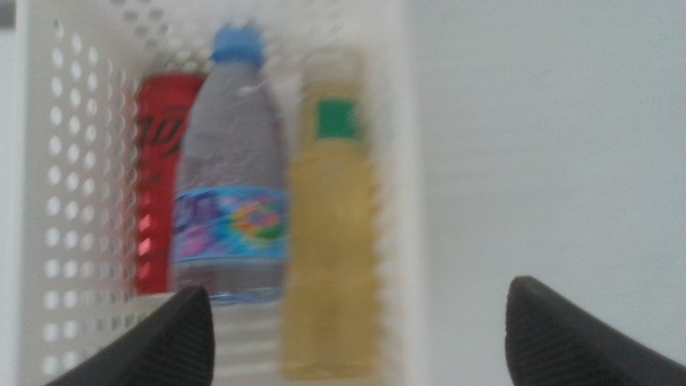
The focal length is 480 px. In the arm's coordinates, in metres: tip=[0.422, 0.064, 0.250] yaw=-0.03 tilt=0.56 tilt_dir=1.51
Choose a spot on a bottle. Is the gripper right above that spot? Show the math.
Bottle: at (229, 241)
Spot straight below the gripper: (352, 294)
Error right in the picture ≈ -0.064 m
Error up in the picture ≈ 0.032 m
Picture right, in the arm's axes = (cos(yaw), sin(yaw)) = (cos(-0.03), sin(-0.03)) = (1.000, -0.030)
Picture up, in the arm's axes = (-sin(yaw), cos(yaw)) = (0.030, 1.000)
Move = error right × picture right + error up × picture up = -0.064 × (1.000, -0.030) + 0.032 × (0.030, 1.000) = (-0.063, 0.034) m
Target = tip + move = (0.422, 0.064) + (-0.063, 0.034) = (0.359, 0.098) m
Length of the move = √((-0.063)² + 0.034²) = 0.072 m
Lined up (within 0.02 m)? 0.072 ≥ 0.02, so no
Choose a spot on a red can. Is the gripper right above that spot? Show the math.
Red can: at (167, 94)
Spot straight below the gripper: (352, 294)
Error right in the picture ≈ -0.117 m
Error up in the picture ≈ 0.138 m
Picture right, in the arm's axes = (cos(yaw), sin(yaw)) = (cos(-0.03), sin(-0.03)) = (1.000, -0.030)
Picture up, in the arm's axes = (-sin(yaw), cos(yaw)) = (0.030, 1.000)
Move = error right × picture right + error up × picture up = -0.117 × (1.000, -0.030) + 0.138 × (0.030, 1.000) = (-0.113, 0.142) m
Target = tip + move = (0.422, 0.064) + (-0.113, 0.142) = (0.309, 0.206) m
Length of the move = √((-0.113)² + 0.142²) = 0.181 m
Lined up (within 0.02 m)? 0.181 ≥ 0.02, so no
